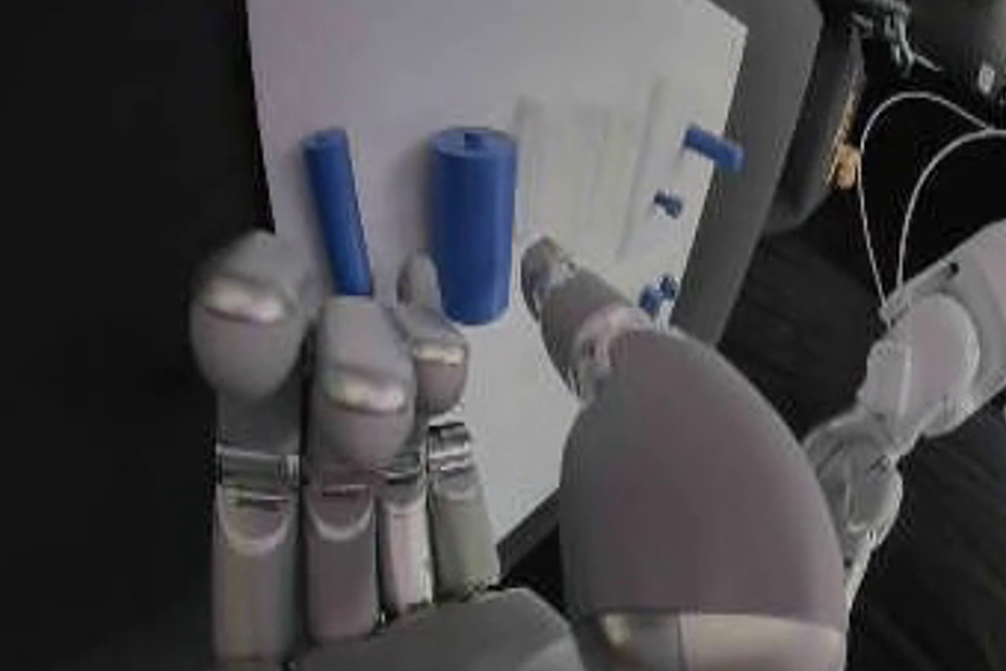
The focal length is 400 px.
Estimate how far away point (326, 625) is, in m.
0.08
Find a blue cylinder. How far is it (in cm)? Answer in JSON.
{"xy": [474, 172], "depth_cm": 13.2}
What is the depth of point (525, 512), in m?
0.39
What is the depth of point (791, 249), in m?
2.01
